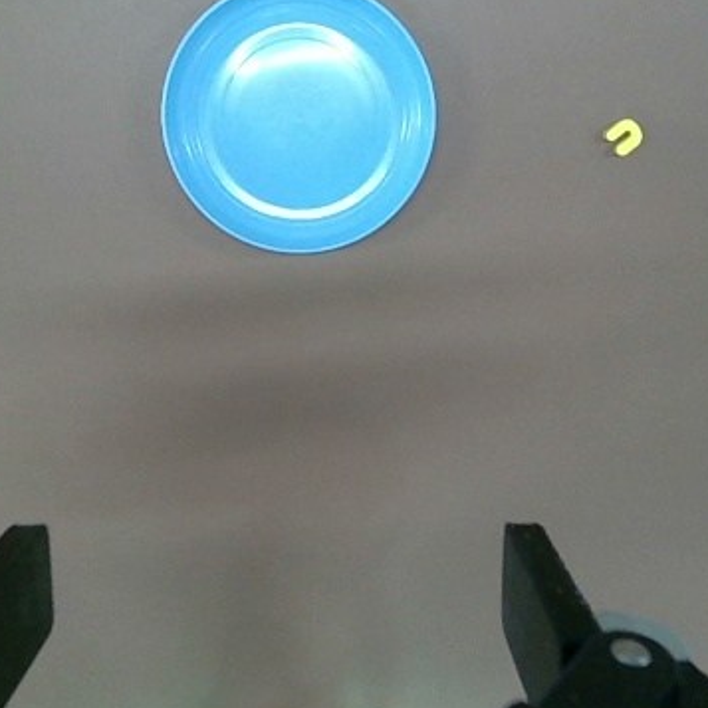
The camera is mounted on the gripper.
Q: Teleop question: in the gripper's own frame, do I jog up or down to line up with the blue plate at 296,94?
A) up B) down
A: A
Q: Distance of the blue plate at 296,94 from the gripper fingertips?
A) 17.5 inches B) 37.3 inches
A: A
